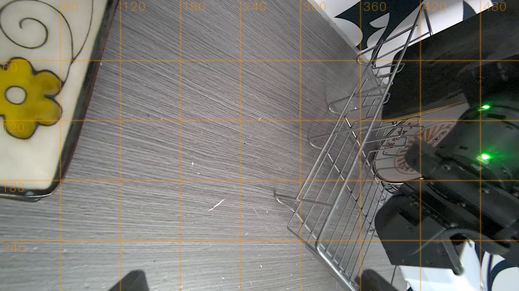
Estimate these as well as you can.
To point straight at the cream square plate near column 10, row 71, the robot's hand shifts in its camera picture up.
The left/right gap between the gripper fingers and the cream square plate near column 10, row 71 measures 0.161 m to the left.
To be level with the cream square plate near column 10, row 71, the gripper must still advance 0.100 m.
